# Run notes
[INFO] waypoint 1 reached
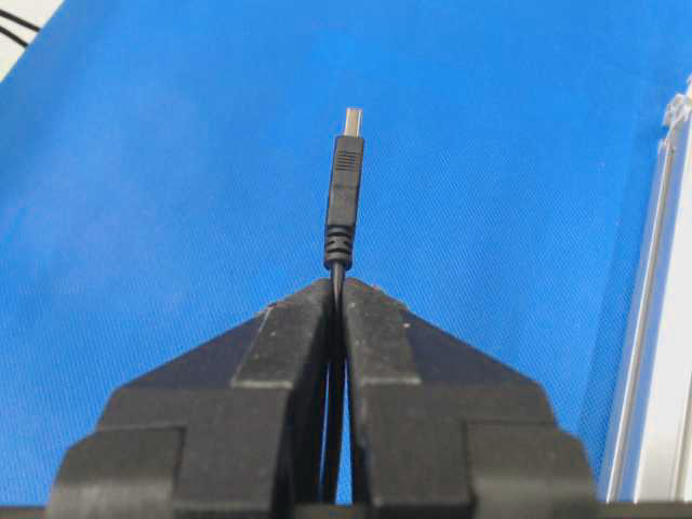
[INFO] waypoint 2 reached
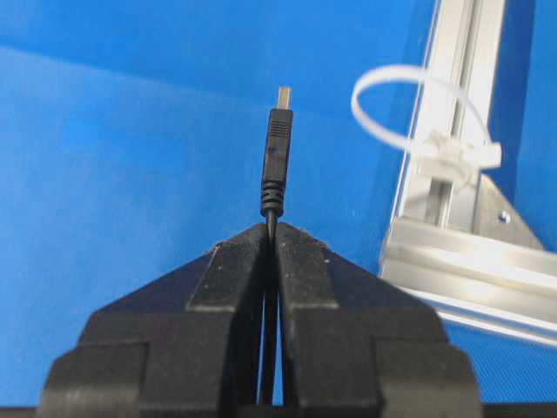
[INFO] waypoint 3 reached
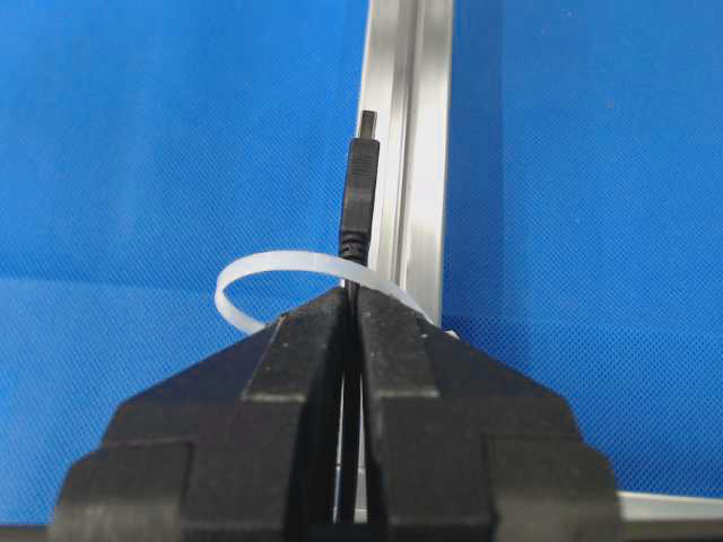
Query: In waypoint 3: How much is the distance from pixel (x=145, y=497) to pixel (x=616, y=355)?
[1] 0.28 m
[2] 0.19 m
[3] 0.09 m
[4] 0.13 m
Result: 2
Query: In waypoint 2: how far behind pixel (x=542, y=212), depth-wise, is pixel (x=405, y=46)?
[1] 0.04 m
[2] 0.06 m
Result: 1
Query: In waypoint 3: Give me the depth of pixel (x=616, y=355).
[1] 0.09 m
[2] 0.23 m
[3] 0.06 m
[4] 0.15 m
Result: 2
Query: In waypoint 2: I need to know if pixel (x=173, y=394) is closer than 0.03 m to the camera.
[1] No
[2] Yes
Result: 1
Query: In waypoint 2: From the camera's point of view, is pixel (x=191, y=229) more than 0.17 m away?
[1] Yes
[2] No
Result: 1
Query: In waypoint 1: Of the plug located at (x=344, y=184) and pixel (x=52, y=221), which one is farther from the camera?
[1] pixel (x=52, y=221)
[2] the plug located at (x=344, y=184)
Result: 1
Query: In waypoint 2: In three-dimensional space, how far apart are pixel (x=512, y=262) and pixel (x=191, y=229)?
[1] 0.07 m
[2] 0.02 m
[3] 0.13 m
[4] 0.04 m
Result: 3
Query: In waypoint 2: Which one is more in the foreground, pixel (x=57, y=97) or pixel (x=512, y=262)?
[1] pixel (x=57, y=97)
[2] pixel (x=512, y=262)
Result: 2
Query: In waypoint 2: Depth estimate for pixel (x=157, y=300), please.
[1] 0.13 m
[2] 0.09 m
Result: 2
